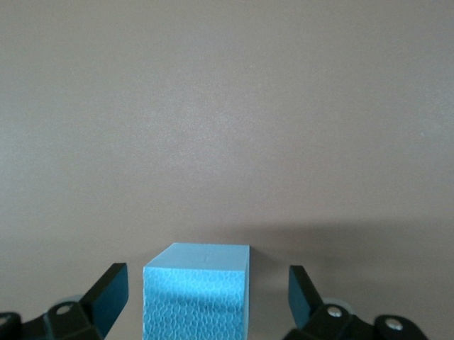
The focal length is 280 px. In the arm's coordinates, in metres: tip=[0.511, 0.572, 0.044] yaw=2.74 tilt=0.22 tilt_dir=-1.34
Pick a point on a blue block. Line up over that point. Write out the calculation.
Blue block: at (196, 283)
Going straight down, the gripper lands at: (210, 270)
Offset right in the image ~ -0.004 m
Offset up in the image ~ -0.001 m
Image right, in the arm's axes = (cos(yaw), sin(yaw)) = (cos(2.74), sin(2.74)) = (-0.920, 0.391)
Image up, in the arm's axes = (-sin(yaw), cos(yaw)) = (-0.391, -0.920)
Move = offset right * image right + offset up * image up = -0.004 * (-0.920, 0.391) + (-0.001) * (-0.391, -0.920) = (0.004, -0.001) m
New position = tip + move = (0.511, 0.572) + (0.004, -0.001) = (0.515, 0.571) m
Distance to move = sqrt(0.004**2 + (-0.001)**2) = 0.004 m
Lined up already (within 0.02 m)? 0.004 < 0.02, so yes
